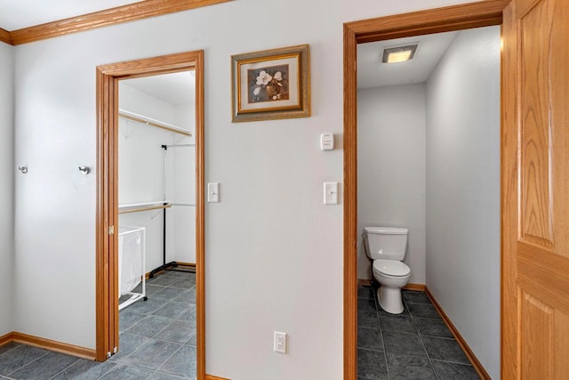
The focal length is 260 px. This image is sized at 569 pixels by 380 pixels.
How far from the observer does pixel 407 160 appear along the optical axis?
10.3ft

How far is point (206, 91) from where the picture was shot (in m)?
1.62

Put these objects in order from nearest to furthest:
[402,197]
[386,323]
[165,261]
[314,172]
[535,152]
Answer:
[535,152]
[314,172]
[386,323]
[402,197]
[165,261]

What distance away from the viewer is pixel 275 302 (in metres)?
1.51

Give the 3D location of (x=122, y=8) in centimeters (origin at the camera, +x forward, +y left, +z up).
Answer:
(177, 111, 124)

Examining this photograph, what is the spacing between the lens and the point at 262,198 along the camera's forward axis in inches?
60.6

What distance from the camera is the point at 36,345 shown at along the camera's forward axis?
6.73 feet

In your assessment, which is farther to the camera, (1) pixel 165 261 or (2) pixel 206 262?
(1) pixel 165 261

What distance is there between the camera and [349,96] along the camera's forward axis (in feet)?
4.57

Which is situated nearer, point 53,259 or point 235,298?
point 235,298

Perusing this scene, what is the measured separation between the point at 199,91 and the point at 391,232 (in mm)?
2465

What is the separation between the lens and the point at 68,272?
6.47 ft

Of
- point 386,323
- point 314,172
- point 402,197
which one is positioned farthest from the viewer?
point 402,197

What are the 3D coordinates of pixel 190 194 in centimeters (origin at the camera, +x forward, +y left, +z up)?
(389, 142, -7)

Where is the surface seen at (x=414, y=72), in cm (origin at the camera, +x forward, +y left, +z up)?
(281, -142, 128)

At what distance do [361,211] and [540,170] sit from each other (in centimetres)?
230

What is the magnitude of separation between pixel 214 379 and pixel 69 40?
2630 millimetres

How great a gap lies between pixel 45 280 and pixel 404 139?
148 inches

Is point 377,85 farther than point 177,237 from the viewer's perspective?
No

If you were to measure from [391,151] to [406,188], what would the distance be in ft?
1.58

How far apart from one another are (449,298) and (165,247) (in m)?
3.59

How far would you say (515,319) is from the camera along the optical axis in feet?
3.71

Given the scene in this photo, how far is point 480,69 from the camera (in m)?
1.75
